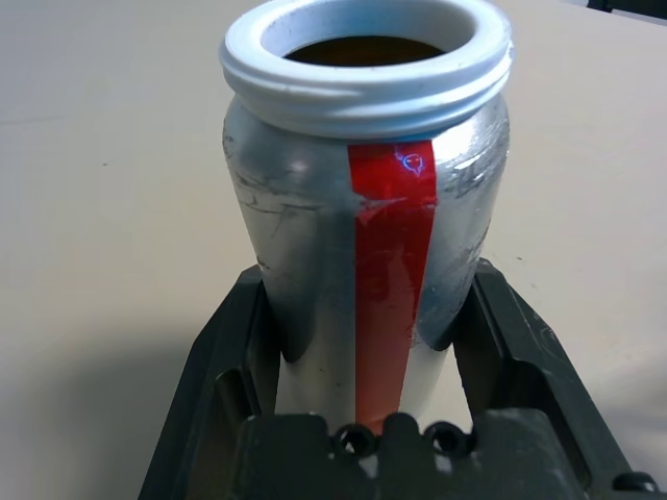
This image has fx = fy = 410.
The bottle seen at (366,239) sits 65 millimetres from the camera.
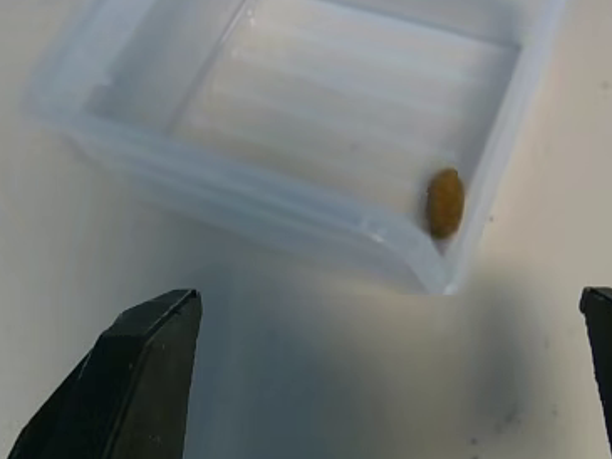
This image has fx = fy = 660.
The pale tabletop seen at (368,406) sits 131 millimetres from the camera.
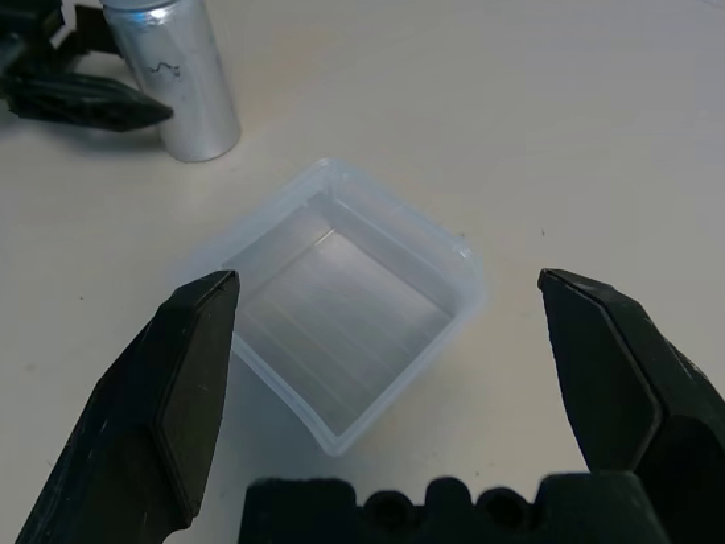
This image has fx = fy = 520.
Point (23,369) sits 259 millimetres from the camera.
